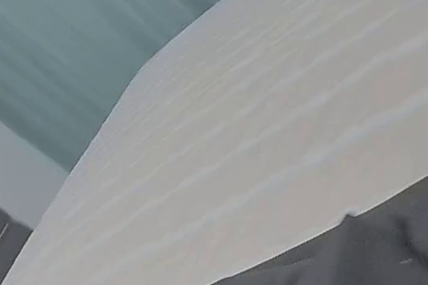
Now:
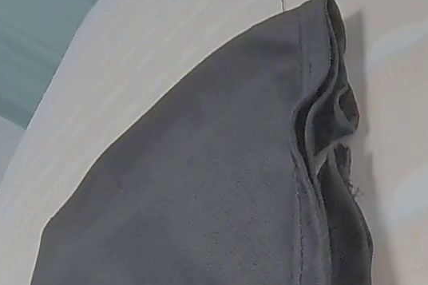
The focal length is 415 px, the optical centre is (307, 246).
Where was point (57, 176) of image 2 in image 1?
[122, 251]
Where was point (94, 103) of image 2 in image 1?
[171, 176]
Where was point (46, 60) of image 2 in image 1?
[92, 102]
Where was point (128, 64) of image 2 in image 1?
[217, 141]
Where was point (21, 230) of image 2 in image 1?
out of view
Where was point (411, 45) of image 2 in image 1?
out of view
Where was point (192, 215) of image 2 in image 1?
out of view
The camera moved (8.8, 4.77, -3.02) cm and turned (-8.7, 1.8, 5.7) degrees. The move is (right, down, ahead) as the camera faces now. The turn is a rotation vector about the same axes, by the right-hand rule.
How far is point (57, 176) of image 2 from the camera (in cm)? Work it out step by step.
In image 1: (122, 251)
Lens distortion: too large to triangulate
Depth: about 46.7 cm
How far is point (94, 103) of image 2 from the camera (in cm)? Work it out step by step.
In image 1: (171, 176)
Lens distortion: too large to triangulate
Depth: about 47.9 cm
